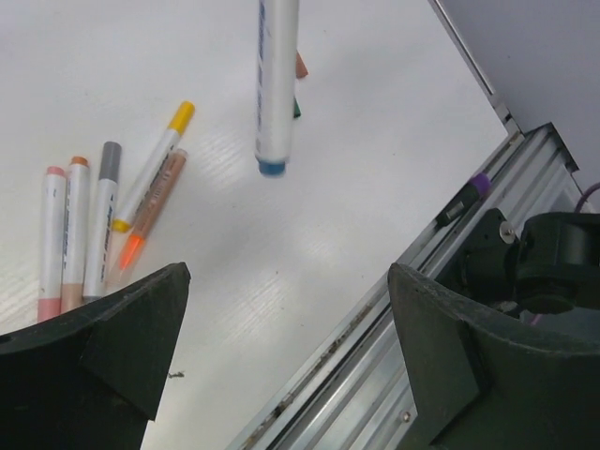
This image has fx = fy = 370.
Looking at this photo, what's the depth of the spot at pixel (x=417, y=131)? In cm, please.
44.1 cm.

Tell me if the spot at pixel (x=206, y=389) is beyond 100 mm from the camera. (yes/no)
Yes.

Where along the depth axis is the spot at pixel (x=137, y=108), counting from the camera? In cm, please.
29.6 cm.

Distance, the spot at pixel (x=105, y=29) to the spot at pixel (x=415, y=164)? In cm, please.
33.4 cm.

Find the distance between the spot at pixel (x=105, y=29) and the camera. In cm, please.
29.5 cm.

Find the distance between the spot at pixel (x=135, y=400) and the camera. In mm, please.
104 mm.

